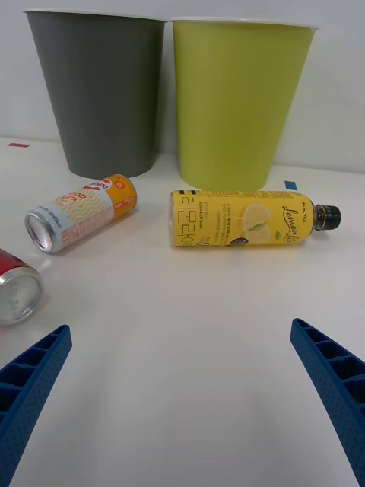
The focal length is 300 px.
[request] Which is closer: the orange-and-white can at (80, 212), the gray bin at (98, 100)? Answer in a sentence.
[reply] In the depth comparison of the orange-and-white can at (80, 212) and the gray bin at (98, 100), the closer one is the orange-and-white can.
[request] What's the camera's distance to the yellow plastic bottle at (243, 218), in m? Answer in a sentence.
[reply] The yellow plastic bottle at (243, 218) appears at a camera distance of 0.326 m.
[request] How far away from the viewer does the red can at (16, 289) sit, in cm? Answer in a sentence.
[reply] In camera coordinates, the red can at (16, 289) has a depth of 23.8 cm.
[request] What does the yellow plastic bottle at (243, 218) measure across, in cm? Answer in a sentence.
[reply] The yellow plastic bottle at (243, 218) is approximately 6.2 cm in width.
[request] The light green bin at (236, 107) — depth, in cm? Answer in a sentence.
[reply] In this image, the depth of the light green bin at (236, 107) is roughly 39.9 cm.
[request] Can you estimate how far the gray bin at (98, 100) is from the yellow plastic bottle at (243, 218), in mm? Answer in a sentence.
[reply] The actual distance between the yellow plastic bottle at (243, 218) and the gray bin at (98, 100) is close to 281 mm.
